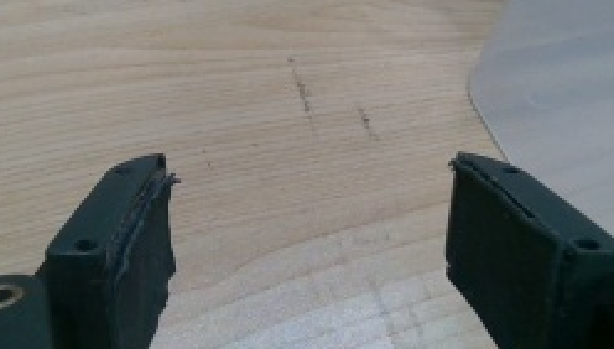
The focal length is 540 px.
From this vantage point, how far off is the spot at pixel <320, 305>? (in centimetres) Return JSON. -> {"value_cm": 17.3}
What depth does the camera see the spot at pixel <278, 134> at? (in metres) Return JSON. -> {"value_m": 0.207}
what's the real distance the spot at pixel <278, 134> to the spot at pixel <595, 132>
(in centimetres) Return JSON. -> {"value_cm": 10.5}
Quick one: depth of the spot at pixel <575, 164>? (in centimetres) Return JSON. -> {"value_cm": 18.6}
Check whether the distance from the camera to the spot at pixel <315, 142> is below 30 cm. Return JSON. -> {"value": true}
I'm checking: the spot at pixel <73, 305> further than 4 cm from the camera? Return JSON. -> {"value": true}
